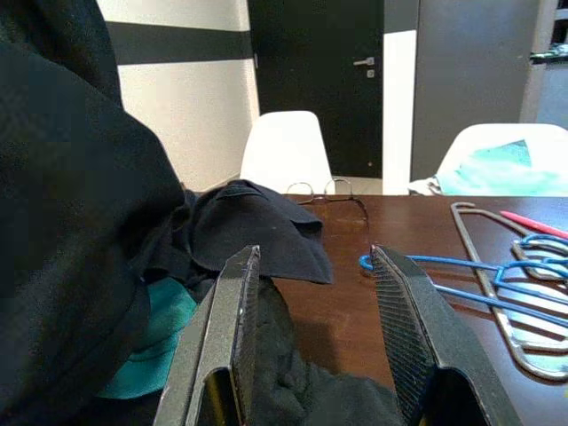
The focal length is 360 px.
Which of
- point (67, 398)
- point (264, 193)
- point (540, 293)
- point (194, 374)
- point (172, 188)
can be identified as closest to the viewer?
point (194, 374)

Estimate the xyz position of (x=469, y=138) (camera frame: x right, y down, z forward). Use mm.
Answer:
(533, -200, 1023)

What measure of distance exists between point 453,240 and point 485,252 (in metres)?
0.05

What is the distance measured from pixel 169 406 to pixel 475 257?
18.48 inches

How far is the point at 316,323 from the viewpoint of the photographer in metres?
0.37

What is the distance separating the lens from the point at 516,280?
40.2 cm

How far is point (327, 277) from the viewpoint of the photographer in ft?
0.90

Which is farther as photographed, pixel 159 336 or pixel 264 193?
pixel 264 193

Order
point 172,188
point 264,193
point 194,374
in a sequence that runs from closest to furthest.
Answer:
point 194,374 → point 172,188 → point 264,193

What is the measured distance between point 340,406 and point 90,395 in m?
0.14

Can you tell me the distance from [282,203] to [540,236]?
0.37m

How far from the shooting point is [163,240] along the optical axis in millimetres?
210

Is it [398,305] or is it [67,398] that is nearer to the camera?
[398,305]

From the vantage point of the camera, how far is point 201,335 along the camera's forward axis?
0.08 m

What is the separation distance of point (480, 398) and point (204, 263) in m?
0.19

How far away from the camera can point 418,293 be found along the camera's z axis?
84mm

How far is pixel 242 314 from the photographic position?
0.267ft

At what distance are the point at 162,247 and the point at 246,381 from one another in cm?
14.5

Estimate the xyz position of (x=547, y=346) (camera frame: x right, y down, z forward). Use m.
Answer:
(0.227, 0.117, 0.309)

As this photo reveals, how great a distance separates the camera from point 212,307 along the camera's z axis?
0.273 feet

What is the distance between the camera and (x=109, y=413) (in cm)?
15.3

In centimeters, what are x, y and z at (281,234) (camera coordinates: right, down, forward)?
(0.0, 1.9, 27.6)

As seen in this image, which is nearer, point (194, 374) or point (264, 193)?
point (194, 374)
